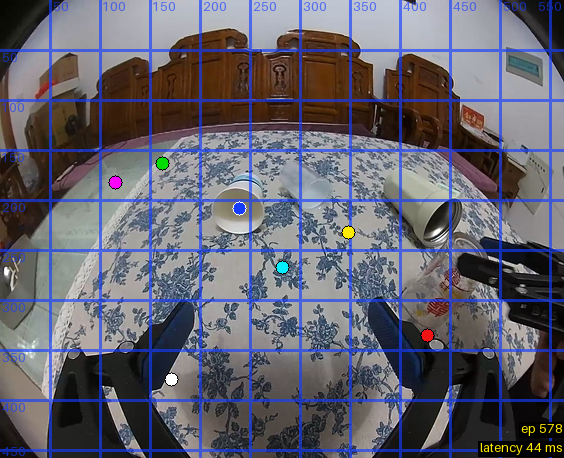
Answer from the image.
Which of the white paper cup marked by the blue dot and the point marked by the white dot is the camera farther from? white paper cup marked by the blue dot
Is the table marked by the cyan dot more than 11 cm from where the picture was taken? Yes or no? yes
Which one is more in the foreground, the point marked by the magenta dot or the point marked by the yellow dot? point marked by the yellow dot
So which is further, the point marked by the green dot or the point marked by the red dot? point marked by the green dot
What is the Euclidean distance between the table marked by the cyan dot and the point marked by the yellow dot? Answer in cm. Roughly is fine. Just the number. 12
